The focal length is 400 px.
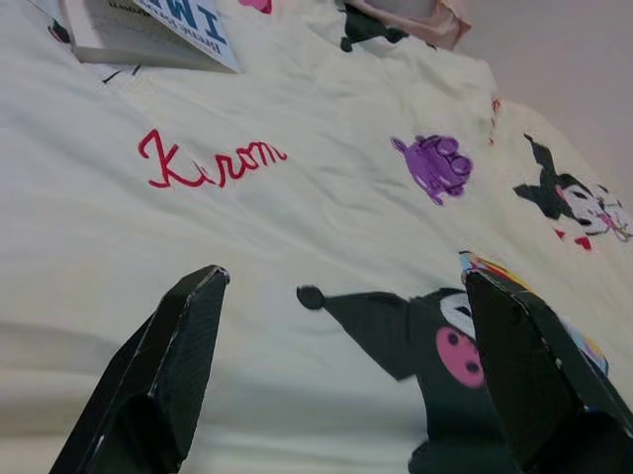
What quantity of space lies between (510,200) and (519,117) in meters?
0.273

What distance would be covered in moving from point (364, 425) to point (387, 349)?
0.053 m

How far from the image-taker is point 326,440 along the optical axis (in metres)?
0.224

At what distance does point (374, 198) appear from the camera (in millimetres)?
370

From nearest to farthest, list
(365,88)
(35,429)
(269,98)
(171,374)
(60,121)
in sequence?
(171,374) < (35,429) < (60,121) < (269,98) < (365,88)

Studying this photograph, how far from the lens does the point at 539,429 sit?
73 mm

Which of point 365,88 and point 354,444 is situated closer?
point 354,444

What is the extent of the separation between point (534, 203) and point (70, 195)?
0.525 m

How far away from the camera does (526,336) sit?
0.079 m

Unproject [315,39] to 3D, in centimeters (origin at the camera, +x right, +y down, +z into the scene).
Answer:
(-0.7, -24.2, 48.8)

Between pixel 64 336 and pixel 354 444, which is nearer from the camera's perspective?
pixel 64 336

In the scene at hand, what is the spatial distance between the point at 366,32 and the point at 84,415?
592mm

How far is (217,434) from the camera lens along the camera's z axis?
198mm

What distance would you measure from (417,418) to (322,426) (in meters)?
0.067

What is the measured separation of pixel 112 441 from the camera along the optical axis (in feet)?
0.203

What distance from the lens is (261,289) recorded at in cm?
25.1

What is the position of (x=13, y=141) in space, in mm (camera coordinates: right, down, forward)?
(-183, -57, 237)

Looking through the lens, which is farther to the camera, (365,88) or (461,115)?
(461,115)

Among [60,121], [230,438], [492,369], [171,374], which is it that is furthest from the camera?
[60,121]

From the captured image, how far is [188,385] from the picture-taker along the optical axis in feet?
0.263

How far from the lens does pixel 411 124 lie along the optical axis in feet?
1.610

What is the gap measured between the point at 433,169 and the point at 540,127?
0.370 metres

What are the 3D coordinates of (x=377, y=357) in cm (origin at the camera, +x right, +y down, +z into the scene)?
(3.8, 8.0, 26.8)
